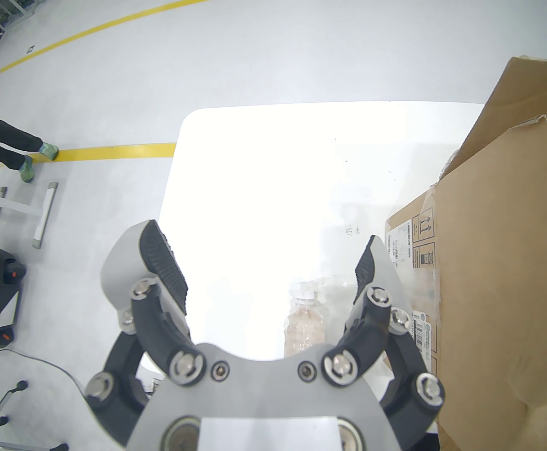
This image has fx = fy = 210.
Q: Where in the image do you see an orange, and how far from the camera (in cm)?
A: No orange in view, so I can't say.
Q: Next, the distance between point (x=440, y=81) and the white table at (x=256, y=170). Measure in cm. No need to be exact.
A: My estimate is 138 centimetres.
